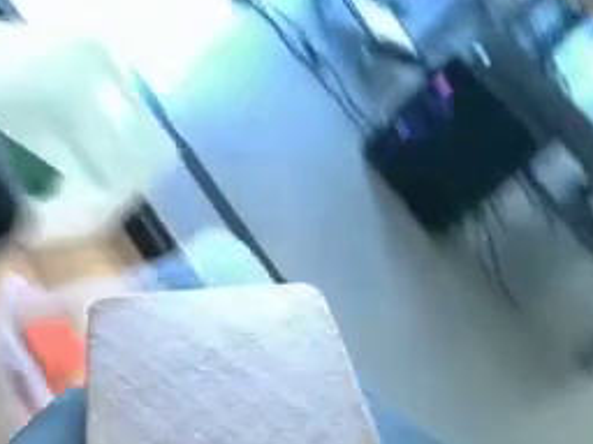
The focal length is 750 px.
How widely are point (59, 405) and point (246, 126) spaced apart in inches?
102.65

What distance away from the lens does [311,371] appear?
3.29 inches

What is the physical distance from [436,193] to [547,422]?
965mm

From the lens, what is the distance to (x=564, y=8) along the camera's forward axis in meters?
3.300

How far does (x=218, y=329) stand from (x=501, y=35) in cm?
344.6

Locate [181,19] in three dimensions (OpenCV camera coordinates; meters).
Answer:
(-0.445, -0.771, 2.920)

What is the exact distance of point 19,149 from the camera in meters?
0.525

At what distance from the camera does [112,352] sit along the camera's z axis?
0.272 ft

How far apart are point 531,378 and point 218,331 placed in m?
2.827

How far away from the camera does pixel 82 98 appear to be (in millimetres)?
560

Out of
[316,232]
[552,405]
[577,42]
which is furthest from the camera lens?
[577,42]

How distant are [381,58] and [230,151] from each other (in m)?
1.478

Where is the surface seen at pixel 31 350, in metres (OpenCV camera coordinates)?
(-0.149, 0.072, 0.404)

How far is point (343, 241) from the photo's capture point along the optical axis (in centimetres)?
256.1

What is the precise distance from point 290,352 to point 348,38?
373.1cm

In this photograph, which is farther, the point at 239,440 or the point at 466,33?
the point at 466,33

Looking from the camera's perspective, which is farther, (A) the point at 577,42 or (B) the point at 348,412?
(A) the point at 577,42

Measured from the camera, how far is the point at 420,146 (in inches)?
124.95

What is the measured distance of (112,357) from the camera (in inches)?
3.23

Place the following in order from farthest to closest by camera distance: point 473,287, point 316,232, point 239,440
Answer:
point 473,287
point 316,232
point 239,440

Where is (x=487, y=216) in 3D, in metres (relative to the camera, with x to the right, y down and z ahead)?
(0.766, -0.015, 3.375)

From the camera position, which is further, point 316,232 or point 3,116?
point 316,232

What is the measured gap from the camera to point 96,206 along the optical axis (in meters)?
0.486
